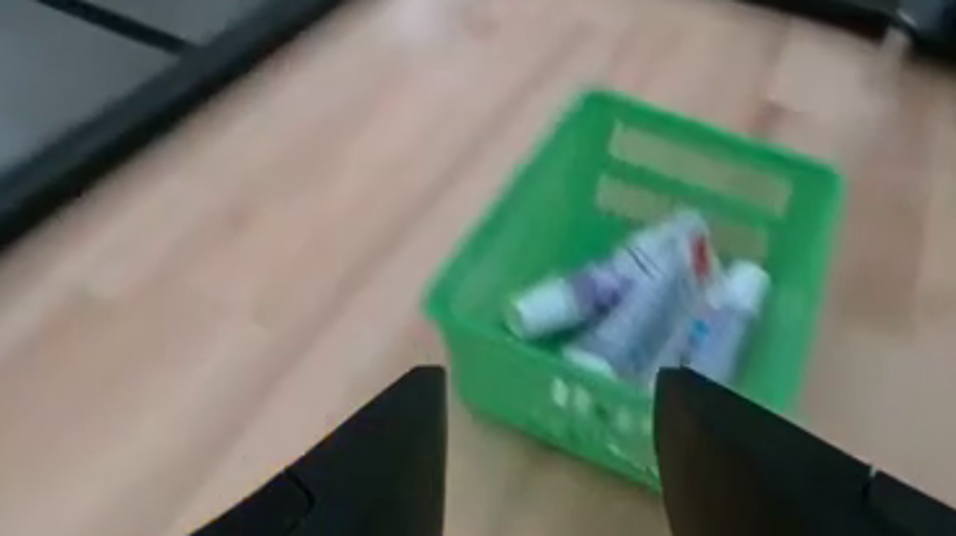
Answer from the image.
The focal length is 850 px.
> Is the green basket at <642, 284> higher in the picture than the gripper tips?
yes
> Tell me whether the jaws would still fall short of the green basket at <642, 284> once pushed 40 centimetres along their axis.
no
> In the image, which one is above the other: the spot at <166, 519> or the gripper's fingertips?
the gripper's fingertips
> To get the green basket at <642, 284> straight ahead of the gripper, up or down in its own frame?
down
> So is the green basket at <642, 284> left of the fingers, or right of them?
right
